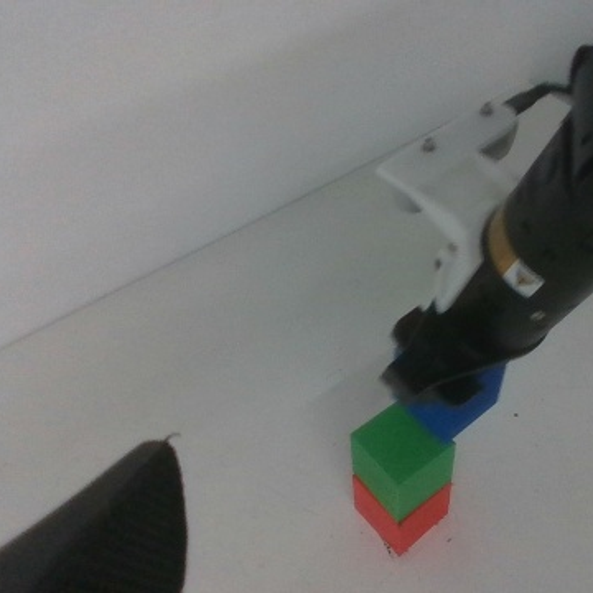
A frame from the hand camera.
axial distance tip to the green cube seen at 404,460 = 30.2 centimeters.
